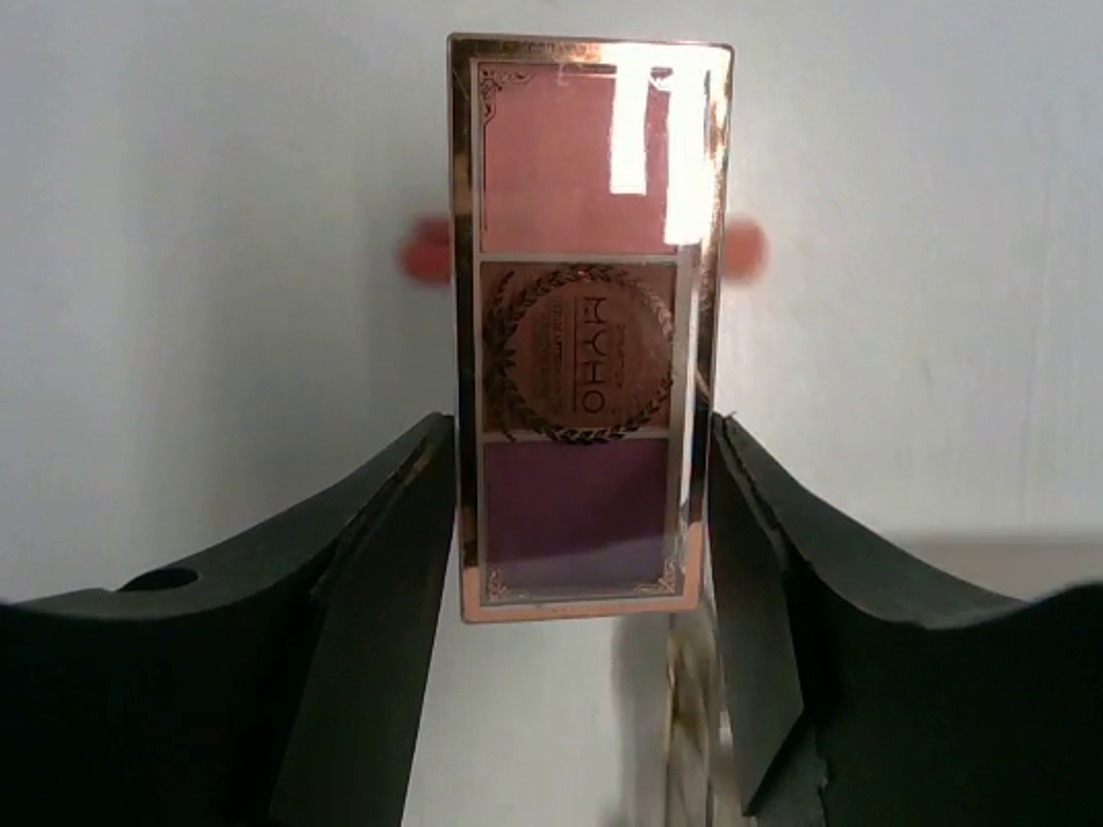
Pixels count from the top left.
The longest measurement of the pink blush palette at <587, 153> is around 9.8 centimetres.
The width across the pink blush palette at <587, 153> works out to 4.3 centimetres.
